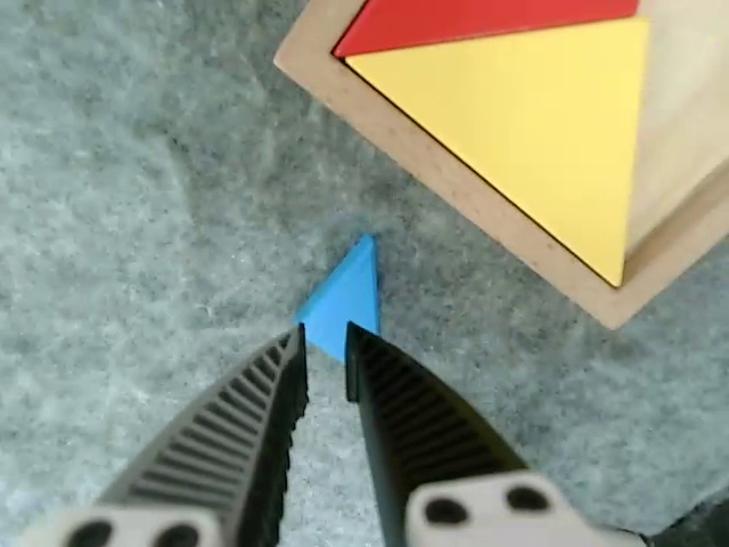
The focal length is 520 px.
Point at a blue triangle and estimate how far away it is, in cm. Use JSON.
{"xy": [347, 301], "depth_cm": 14.6}
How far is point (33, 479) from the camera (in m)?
0.192
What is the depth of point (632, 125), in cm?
12.4
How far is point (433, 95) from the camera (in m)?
0.121
